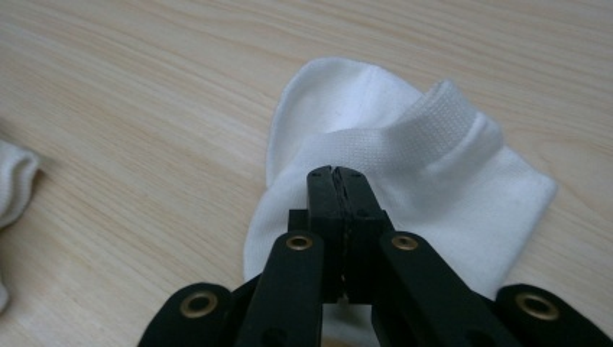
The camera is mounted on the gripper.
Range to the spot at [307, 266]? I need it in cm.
About 6.2 cm

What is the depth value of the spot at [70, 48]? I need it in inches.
About 6.6 in

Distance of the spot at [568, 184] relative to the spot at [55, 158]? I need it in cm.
About 20.8 cm

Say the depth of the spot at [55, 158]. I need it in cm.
About 13.4 cm

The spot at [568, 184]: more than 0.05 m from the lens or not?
Yep

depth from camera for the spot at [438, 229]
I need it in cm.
About 9.2 cm

